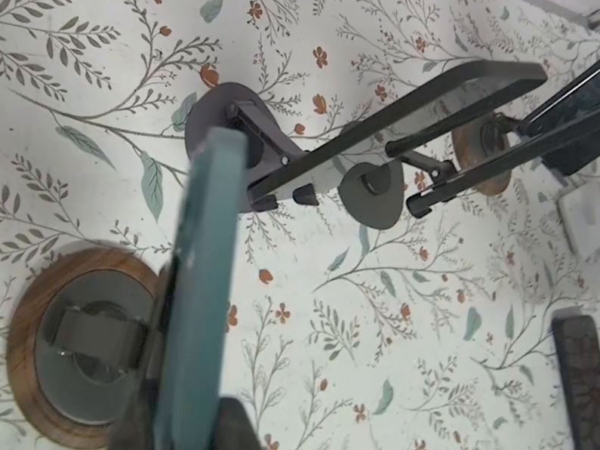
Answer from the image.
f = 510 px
(1) Less than 810 mm between the lens and the point at x=423, y=204? Return JSON.
Solution: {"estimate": true}
(2) Estimate depth: the teal-backed phone @ x=204, y=254. Report lengths in millimeters. Return JSON.
Solution: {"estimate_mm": 95}
(3) Give me the range from the camera to the point at x=568, y=248. Report lengths in millimeters. Return JSON.
Solution: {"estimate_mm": 657}
(4) Need the farther of the point at x=272, y=377 and the point at x=79, y=405 from the camera. Return JSON.
Solution: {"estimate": "point at x=272, y=377"}
(5) camera-to-point at x=484, y=11 minus camera-to-point at x=73, y=411 (millimeters)? Return JSON.
Solution: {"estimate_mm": 362}
